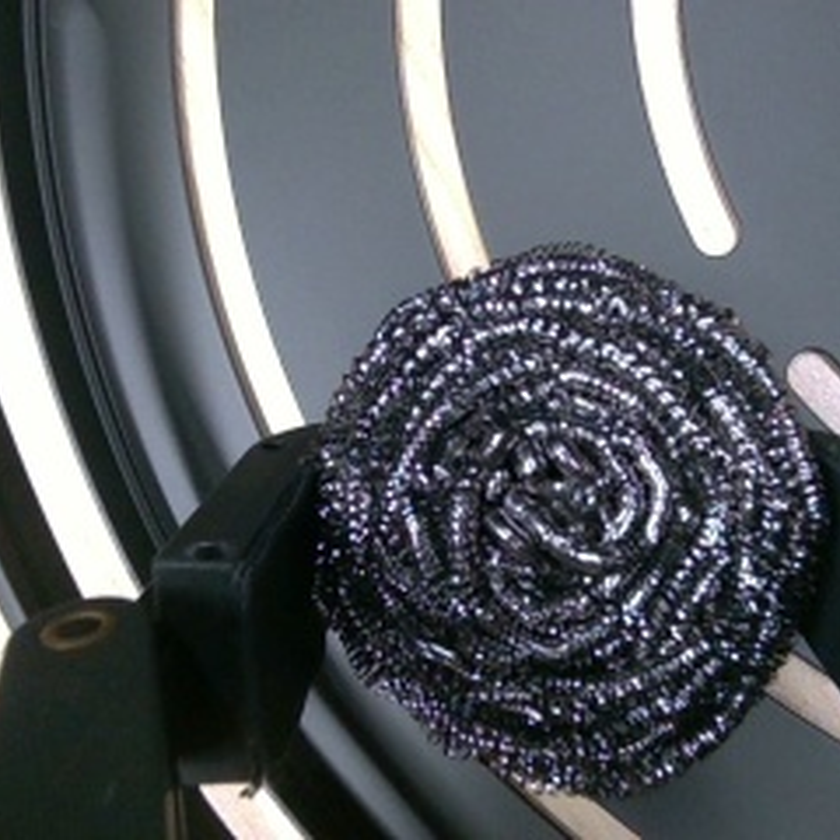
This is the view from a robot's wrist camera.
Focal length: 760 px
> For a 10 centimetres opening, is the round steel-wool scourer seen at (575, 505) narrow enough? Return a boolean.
true
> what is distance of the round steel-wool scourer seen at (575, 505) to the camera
About 0.078 metres.
